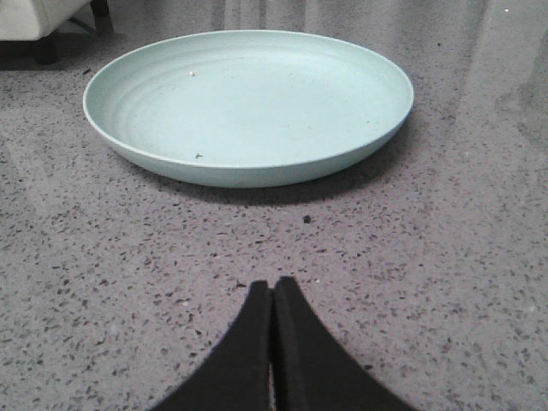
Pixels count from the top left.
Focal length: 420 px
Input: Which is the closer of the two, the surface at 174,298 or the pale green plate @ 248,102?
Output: The surface at 174,298
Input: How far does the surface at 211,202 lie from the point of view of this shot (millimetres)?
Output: Approximately 213 mm
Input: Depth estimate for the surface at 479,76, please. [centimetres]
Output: Approximately 34.2 cm
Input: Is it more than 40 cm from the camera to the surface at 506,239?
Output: No
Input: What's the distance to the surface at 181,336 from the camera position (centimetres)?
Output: Approximately 15.3 cm
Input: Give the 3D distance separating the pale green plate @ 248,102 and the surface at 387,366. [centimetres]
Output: Approximately 20.5 cm
